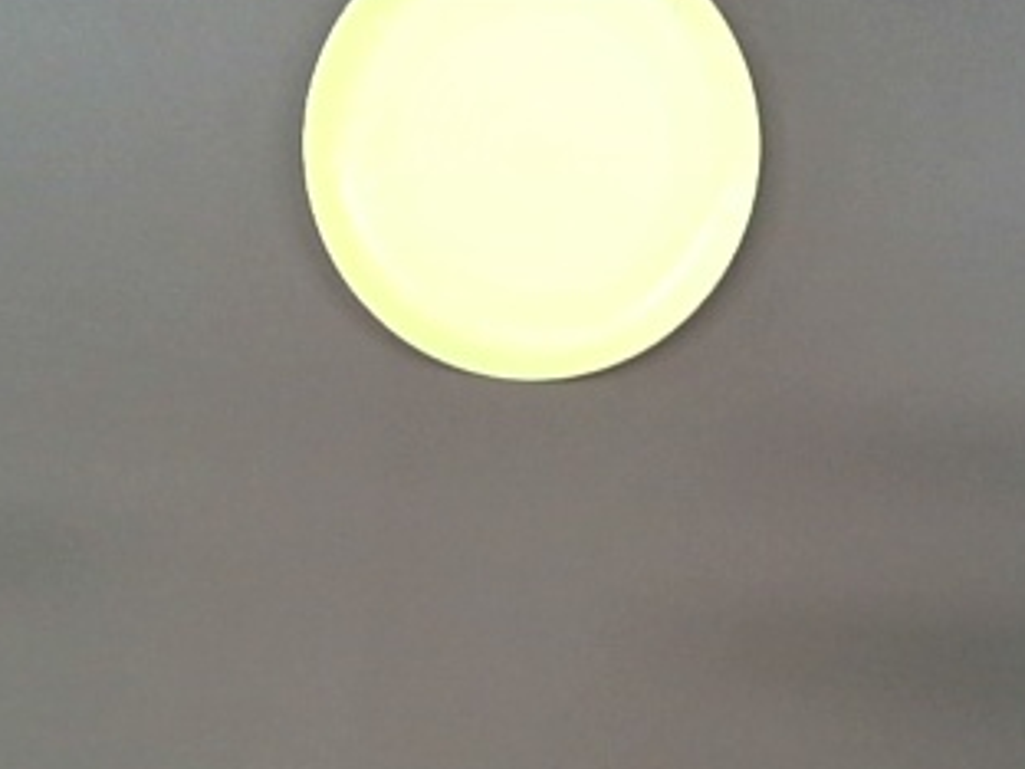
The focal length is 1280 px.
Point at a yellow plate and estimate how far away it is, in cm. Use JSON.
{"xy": [530, 133], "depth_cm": 52.2}
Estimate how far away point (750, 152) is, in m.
0.515
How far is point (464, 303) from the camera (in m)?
0.542
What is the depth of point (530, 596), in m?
0.581
